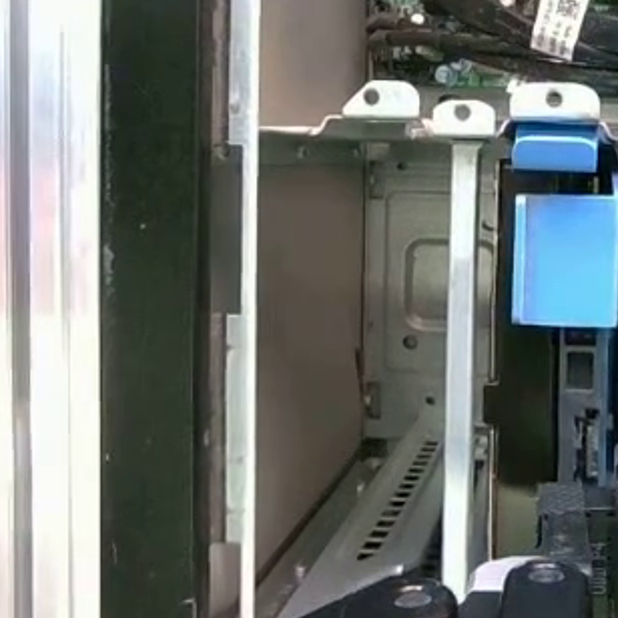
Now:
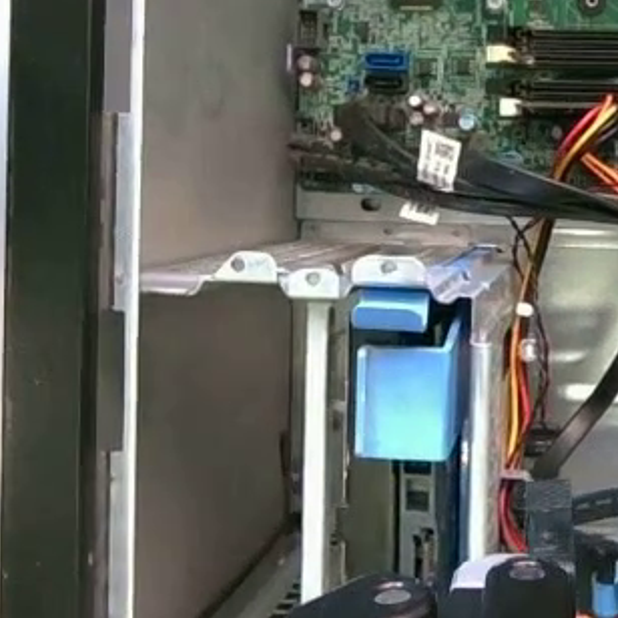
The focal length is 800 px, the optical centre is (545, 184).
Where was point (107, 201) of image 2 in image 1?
[220, 13]
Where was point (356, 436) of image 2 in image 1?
[513, 302]
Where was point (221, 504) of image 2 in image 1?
[306, 416]
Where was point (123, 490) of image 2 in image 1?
[242, 361]
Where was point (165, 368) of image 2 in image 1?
hidden
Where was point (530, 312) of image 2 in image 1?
out of view
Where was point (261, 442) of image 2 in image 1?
[339, 356]
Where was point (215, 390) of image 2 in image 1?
[300, 288]
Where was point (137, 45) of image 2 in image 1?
out of view
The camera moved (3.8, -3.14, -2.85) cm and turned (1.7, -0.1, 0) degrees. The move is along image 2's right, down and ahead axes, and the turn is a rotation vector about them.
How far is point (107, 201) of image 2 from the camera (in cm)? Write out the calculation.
Same point in image 1: (220, 13)
Lens distortion: small
With the camera's turn undone = (220, 13) rotated by (-1.7, 0.1, 0) degrees = (224, 38)
Parallax in y = 38 − 201 = -163 px
Pixels from centre = 38 − 184 = -146 px
Depth = (focal length × move down − pixels from centre × move ahead) ÷ parallax = (800 × (-3.14) − (-146) × (-2.85)) ÷ (-163) = (-2512 − 416.1) ÷ (-163) = -2928.1 ÷ (-163) = 18.0 cm
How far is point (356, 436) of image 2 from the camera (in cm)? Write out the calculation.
Same point in image 1: (513, 302)
Lens distortion: small
With the camera's turn undone = (513, 302) rotated by (-1.7, 0.1, 0) degrees = (514, 326)
Parallax in x = 514 − 356 = 158 px
Pixels from centre = 514 − 545 = -31 px
Depth = (focal length × move right − pixels from centre × move ahead) ÷ parallax = (800 × 3.8 − (-31) × (-2.85)) ÷ 158 = (3040 − 88.35) ÷ 158 = 2951.65 ÷ 158 = 18.7 cm
